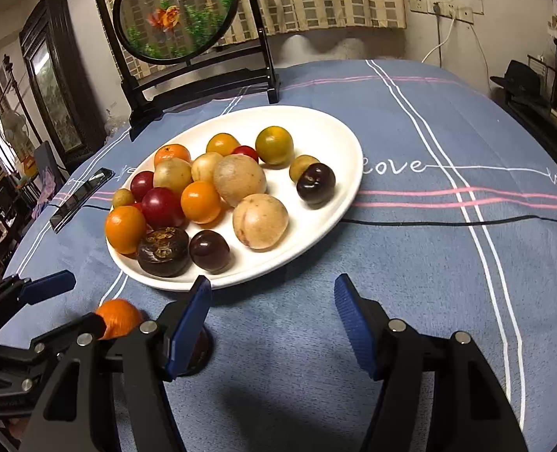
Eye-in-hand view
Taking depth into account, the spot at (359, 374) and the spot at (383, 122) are 268 millimetres apart.
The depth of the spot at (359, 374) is 105 millimetres.
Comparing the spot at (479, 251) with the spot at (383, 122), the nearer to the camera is the spot at (479, 251).
